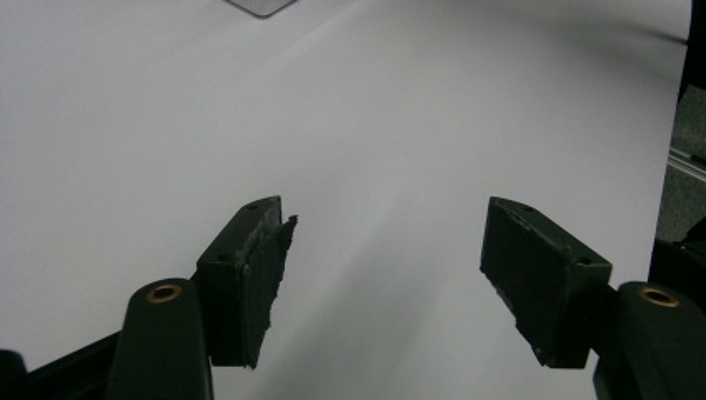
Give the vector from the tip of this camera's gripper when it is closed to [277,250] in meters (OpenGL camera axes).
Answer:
(-0.029, -0.005, 0.023)

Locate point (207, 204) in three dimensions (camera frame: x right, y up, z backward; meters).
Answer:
(-0.081, -0.002, -0.200)

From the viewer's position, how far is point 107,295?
0.169m

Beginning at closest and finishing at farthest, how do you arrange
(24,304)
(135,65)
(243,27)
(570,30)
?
(24,304) < (135,65) < (243,27) < (570,30)

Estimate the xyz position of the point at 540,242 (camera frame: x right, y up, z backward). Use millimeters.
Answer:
(40, -9, -78)

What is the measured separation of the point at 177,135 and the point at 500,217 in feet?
0.660

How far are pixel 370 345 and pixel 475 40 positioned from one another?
26.4 cm

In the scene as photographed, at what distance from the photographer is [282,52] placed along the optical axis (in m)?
0.274

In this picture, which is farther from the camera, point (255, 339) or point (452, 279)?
point (452, 279)

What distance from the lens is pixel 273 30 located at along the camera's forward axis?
288 mm

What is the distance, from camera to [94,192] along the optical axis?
0.198 meters

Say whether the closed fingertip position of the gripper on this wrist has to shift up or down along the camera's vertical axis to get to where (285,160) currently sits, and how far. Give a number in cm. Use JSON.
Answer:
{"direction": "up", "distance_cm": 3.1}

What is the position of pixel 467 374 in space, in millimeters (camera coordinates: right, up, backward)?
(52, -80, -165)

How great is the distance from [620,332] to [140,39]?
32.5 centimetres

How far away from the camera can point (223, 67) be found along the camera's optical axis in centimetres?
26.0

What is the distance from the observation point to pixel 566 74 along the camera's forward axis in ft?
0.965

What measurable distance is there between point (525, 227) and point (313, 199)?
0.458 ft

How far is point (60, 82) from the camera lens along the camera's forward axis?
0.238 m

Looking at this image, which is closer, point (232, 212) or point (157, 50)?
point (232, 212)

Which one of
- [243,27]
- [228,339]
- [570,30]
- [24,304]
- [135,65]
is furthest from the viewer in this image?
[570,30]

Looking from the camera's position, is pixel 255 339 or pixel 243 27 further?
pixel 243 27

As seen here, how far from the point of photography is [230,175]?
21.1cm

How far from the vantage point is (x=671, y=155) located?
1178 millimetres

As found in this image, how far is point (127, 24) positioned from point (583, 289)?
33.8 cm

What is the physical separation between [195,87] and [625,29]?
1.271ft

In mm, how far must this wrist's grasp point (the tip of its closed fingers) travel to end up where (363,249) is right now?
83

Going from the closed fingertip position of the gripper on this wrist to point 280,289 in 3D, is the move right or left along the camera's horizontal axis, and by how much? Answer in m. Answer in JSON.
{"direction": "left", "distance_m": 0.045}
